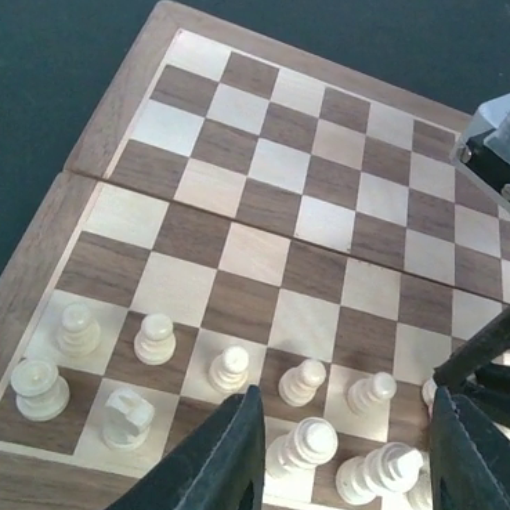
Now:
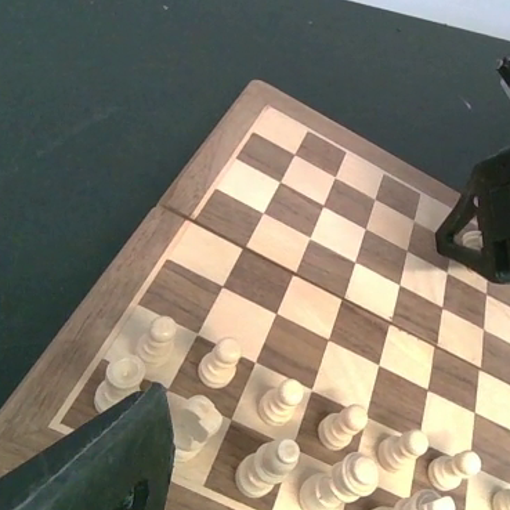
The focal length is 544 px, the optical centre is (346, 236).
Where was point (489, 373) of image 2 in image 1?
[465, 290]
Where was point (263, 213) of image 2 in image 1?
[189, 157]
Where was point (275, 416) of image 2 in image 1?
[226, 384]
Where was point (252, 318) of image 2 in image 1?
[189, 279]
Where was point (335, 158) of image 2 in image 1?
[266, 77]
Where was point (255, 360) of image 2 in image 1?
[198, 325]
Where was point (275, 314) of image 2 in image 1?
[216, 270]
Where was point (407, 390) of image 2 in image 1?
[374, 326]
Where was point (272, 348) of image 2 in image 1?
[217, 309]
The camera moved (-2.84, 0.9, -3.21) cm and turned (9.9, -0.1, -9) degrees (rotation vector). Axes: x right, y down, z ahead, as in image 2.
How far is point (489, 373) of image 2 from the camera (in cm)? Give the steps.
In image 1: (465, 290)
Lens distortion: small
With the camera's turn undone = (465, 290) rotated by (-9.9, 0.1, 9) degrees = (452, 406)
Parallax in x = 452 - 489 = -37 px
Pixels from centre = 452 - 346 = 106 px
Depth = (focal length × move right - pixels from centre × move ahead) / parallax = (544 × (-2.84) - 106 × (-3.21)) / (-37) = (-1544.96 - (-340.26)) / (-37) = -1204.7 / (-37) = 32.6 cm
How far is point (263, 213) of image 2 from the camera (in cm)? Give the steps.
In image 1: (189, 157)
Lens distortion: small
With the camera's turn undone = (189, 157) rotated by (-9.9, 0.1, 9) degrees = (199, 228)
Parallax in x = 199 - 263 = -64 px
Pixels from centre = 199 - 346 = -147 px
Depth = (focal length × move right - pixels from centre × move ahead) / parallax = (544 × (-2.84) - (-147) × (-3.21)) / (-64) = (-1544.96 - 471.87) / (-64) = -2016.83 / (-64) = 31.5 cm
